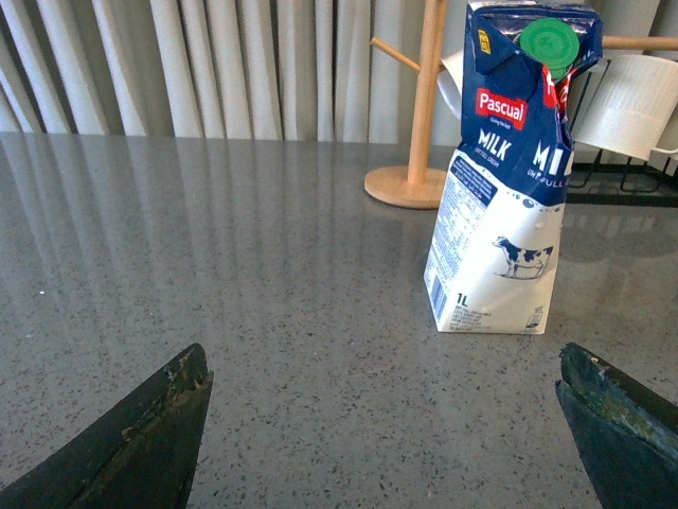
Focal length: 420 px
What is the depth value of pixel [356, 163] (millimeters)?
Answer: 634
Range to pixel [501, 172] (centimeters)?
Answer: 24.2
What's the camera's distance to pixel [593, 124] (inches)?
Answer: 18.6
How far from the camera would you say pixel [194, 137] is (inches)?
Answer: 28.9
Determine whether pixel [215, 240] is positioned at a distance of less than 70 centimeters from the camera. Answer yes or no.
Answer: Yes
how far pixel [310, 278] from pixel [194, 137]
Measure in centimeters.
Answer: 50.6
